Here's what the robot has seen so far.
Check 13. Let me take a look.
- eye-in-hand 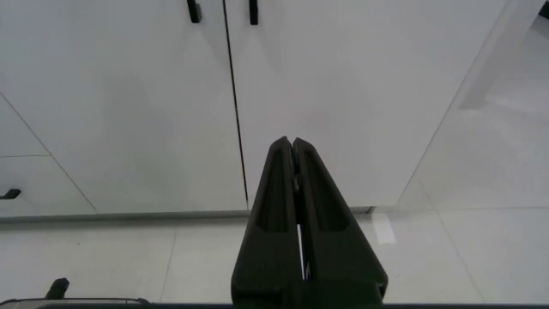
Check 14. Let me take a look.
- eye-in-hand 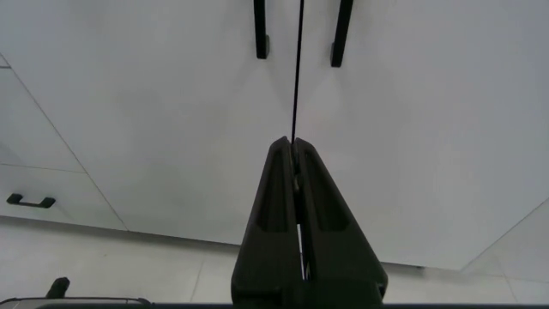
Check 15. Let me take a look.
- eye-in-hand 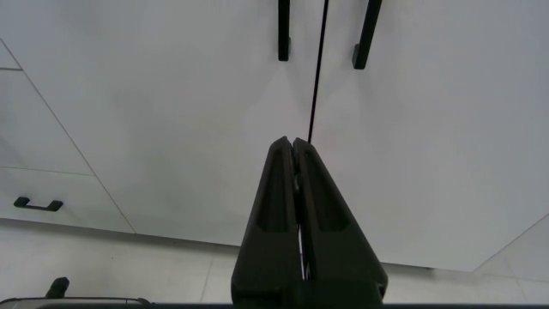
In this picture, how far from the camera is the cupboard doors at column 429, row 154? 0.369 metres.
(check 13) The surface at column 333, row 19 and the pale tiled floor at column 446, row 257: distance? 0.688 metres.
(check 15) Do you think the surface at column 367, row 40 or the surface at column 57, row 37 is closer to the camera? The surface at column 367, row 40.
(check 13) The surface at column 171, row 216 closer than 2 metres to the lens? Yes.
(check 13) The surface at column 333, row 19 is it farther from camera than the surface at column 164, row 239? No.
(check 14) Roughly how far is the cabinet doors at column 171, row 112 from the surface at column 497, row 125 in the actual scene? 0.403 metres.
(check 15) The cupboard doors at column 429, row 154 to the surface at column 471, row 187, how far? 0.108 metres.
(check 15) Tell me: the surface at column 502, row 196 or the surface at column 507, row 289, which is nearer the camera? The surface at column 502, row 196.
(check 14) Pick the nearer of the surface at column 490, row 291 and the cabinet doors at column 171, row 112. The cabinet doors at column 171, row 112.
